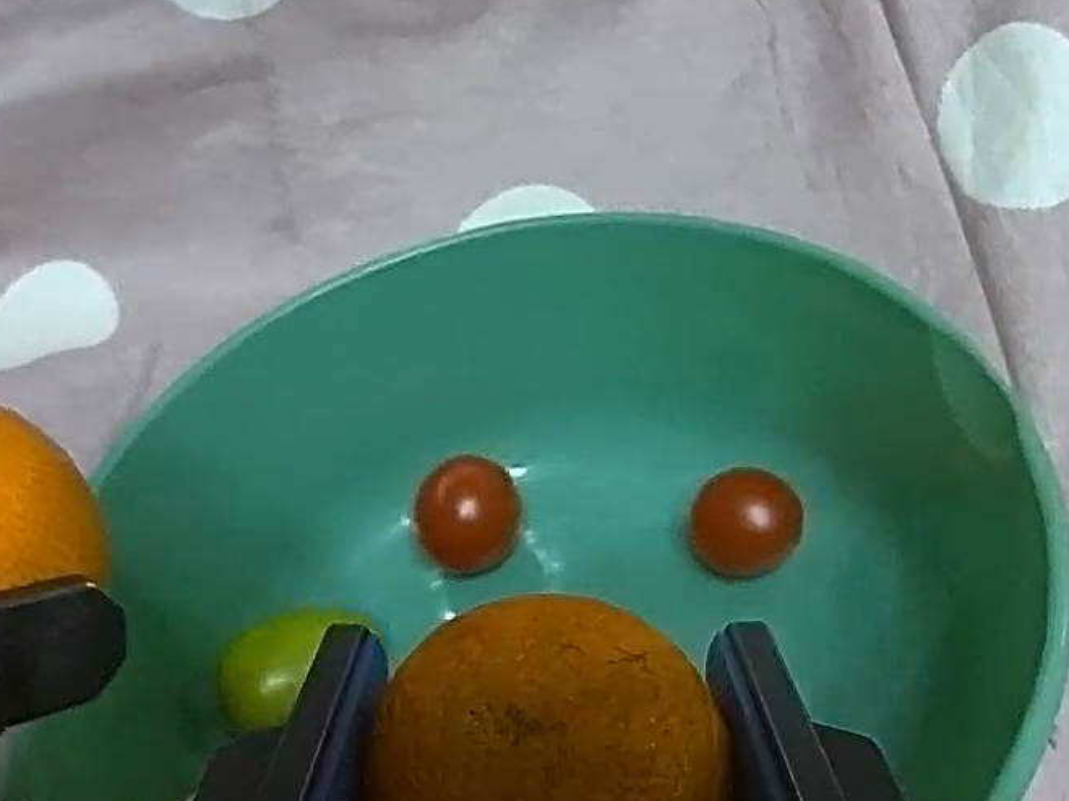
(1) Tell me the distance between the camera and the green bowl.
[1] 26.0 cm [2] 49.6 cm [3] 94.7 cm [4] 180.8 cm
Solution: [1] 26.0 cm
(2) Tell me the width of the dark red tomato at <747, 521> in the real world.
[1] 2.8 cm [2] 1.4 cm
Solution: [1] 2.8 cm
(3) The dark red tomato at <747, 521> — depth?
[1] 6.4 cm [2] 10.0 cm [3] 23.9 cm [4] 15.4 cm
Solution: [3] 23.9 cm
